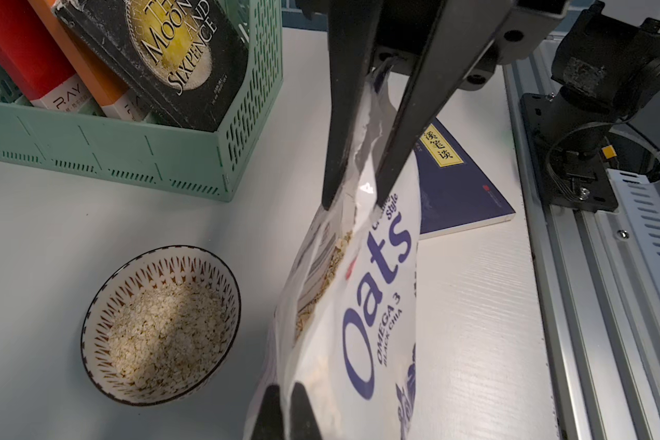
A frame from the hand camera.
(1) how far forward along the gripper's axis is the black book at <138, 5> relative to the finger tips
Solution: ~28.8 centimetres.
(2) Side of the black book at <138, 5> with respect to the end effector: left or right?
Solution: Left.
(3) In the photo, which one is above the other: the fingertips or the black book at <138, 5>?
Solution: The black book at <138, 5>.
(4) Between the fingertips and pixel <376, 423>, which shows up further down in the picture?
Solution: Pixel <376, 423>.
